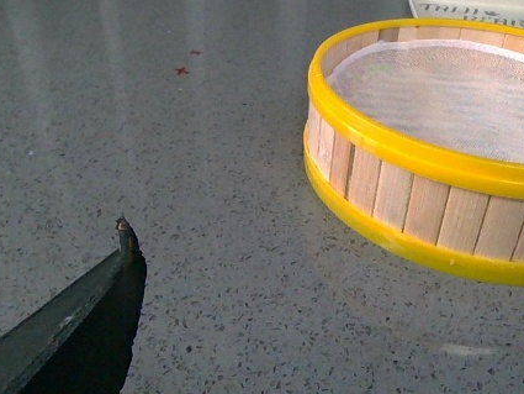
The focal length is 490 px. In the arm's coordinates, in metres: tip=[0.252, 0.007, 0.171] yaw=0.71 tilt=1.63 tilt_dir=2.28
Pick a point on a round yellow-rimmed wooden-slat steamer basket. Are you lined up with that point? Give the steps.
Round yellow-rimmed wooden-slat steamer basket: pixel (465, 215)
Going straight down, the gripper lands: below the image
Error right in the image ≈ 0.068 m
Error up in the image ≈ 0.109 m
Image right, in the arm's axes = (cos(yaw), sin(yaw)) = (cos(0.71), sin(0.71)) = (0.758, 0.652)
Image up, in the arm's axes = (-sin(yaw), cos(yaw)) = (-0.652, 0.758)
Move = error right × image right + error up × image up = 0.068 × (0.758, 0.652) + 0.109 × (-0.652, 0.758) = (-0.020, 0.127) m
Goal = tip + move = (0.252, 0.007) + (-0.020, 0.127) = (0.232, 0.134) m
Length of the move = √((-0.020)² + 0.127²) = 0.129 m
Lined up (within 0.02 m)? 0.129 ≥ 0.02, so no
